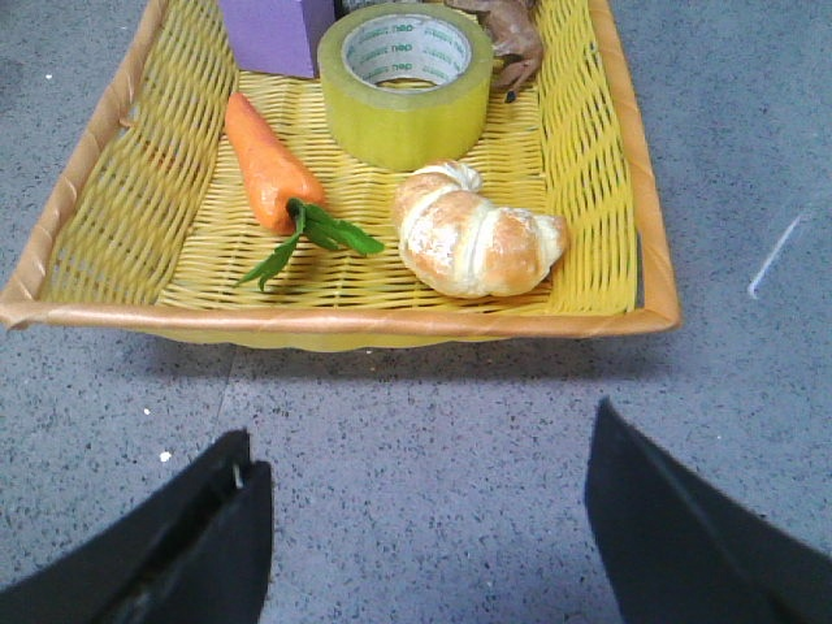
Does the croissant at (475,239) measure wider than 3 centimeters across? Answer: Yes
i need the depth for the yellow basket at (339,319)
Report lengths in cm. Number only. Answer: 26.6
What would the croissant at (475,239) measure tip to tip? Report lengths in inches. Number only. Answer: 3.5
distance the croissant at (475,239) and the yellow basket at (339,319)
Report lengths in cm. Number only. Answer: 8.6
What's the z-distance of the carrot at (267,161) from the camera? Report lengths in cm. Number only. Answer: 35.9
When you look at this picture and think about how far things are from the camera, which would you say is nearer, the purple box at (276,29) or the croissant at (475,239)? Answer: croissant
